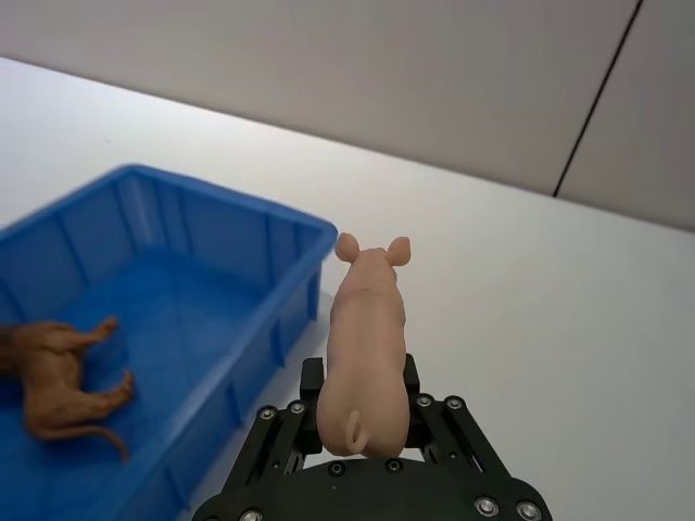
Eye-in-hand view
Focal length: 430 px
depth check: the surface at (550, 403) vs the surface at (514, 309), which is farther
The surface at (514, 309)

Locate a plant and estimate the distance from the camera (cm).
No plant in this image

farther from camera: the surface at (481, 47) or the surface at (418, 139)?
The surface at (418, 139)

Does the photo show a pale pink pig? (yes/no)
Yes

